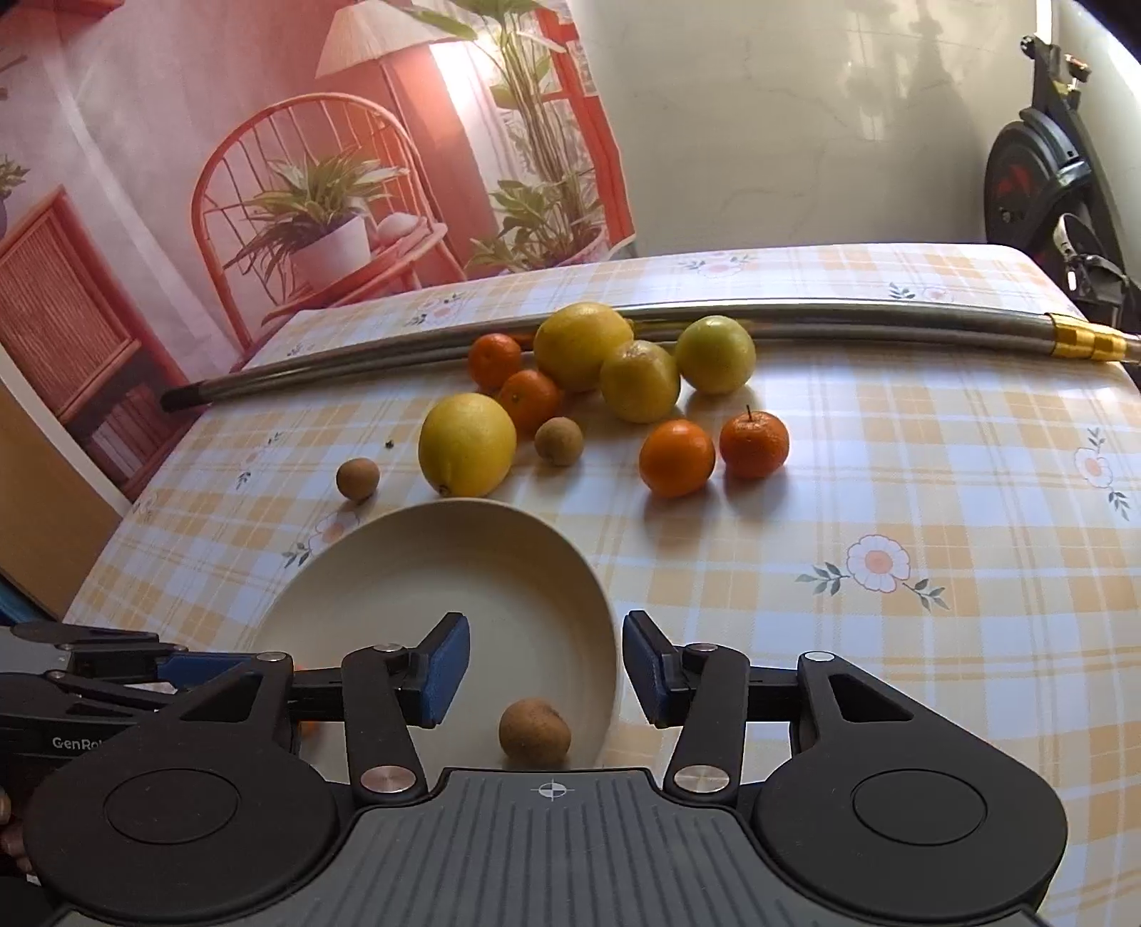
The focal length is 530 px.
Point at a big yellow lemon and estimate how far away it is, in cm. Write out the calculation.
Position in the image: (467, 444)
Edges: (418, 445), (516, 445)
Span in pixels = 516 − 418 = 98 px
True span ≈ 5.4 cm
Depth = focal length × true span ÷ span in pixels = 530 × 5.4 ÷ 98 = 29.2 cm
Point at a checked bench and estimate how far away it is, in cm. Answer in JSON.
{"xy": [927, 642], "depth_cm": 17.2}
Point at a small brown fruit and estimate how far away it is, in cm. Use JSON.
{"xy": [533, 728], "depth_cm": 18.0}
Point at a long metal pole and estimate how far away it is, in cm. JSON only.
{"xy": [856, 313], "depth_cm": 28.3}
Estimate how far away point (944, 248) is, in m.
0.35
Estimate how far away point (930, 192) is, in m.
0.94
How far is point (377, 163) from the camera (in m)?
0.74
